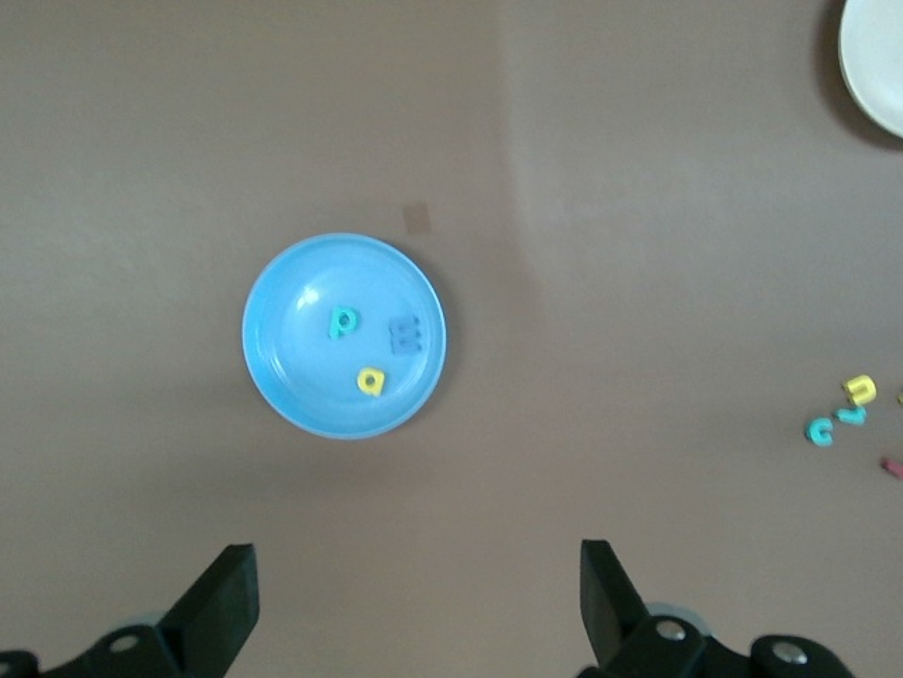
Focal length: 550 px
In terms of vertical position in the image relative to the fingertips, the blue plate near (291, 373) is further up.
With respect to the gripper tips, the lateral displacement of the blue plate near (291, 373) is 156 millimetres left.
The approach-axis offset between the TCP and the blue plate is 387 millimetres.
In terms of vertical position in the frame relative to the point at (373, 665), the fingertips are further up.
